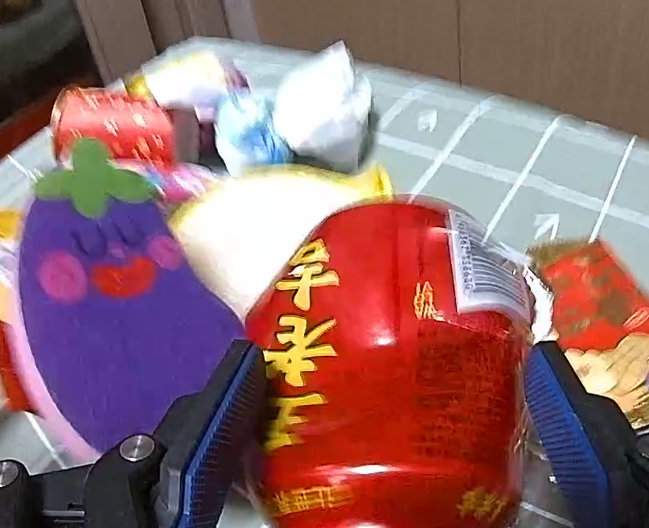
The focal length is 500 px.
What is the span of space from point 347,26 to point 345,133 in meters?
0.50

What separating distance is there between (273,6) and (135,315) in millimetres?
820

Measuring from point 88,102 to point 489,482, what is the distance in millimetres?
293

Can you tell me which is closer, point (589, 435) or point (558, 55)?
point (589, 435)

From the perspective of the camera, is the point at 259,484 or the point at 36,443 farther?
the point at 36,443

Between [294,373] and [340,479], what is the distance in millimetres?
29

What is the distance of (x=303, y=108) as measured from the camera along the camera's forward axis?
265 mm

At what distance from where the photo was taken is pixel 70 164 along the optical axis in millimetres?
138

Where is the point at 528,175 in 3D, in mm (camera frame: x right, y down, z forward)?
(106, -45, 239)

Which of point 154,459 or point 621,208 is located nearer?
point 154,459

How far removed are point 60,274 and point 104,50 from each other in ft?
2.67

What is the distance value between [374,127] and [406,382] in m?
0.22

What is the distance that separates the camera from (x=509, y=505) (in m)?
0.10

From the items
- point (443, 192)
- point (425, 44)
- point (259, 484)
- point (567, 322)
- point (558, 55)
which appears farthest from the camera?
point (425, 44)

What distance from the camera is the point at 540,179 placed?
236 mm

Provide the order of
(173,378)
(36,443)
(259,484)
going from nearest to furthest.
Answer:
(259,484)
(173,378)
(36,443)

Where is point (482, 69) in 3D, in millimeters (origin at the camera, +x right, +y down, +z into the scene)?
(183, -229, 531)

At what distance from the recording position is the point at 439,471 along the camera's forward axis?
91 millimetres

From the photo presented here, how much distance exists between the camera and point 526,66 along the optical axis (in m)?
0.48

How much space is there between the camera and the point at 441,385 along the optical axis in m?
0.10

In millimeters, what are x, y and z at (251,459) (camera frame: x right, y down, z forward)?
(-18, 46, 110)

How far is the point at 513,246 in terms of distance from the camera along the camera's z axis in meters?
0.21

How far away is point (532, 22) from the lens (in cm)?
43.5
